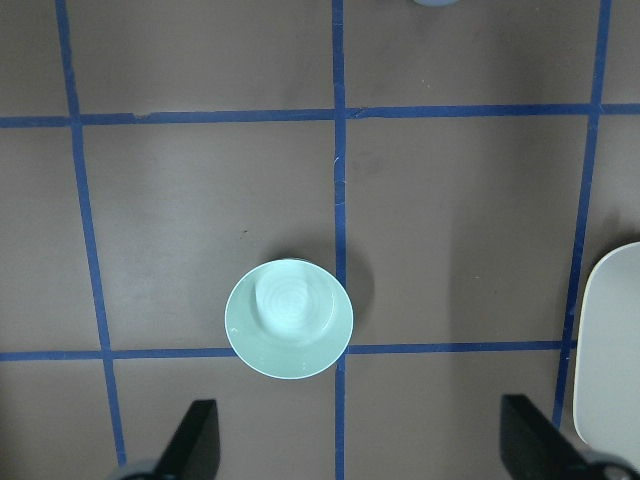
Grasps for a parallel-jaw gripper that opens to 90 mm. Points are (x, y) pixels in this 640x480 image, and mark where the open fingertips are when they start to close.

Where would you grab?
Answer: [[280, 383], [306, 329]]

